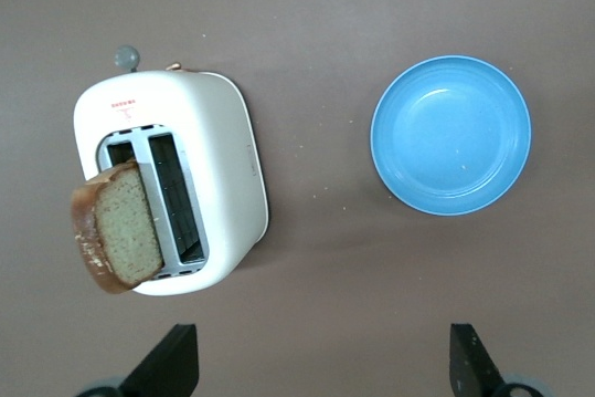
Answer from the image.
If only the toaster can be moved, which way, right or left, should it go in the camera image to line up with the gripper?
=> right
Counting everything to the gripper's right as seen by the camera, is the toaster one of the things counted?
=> no
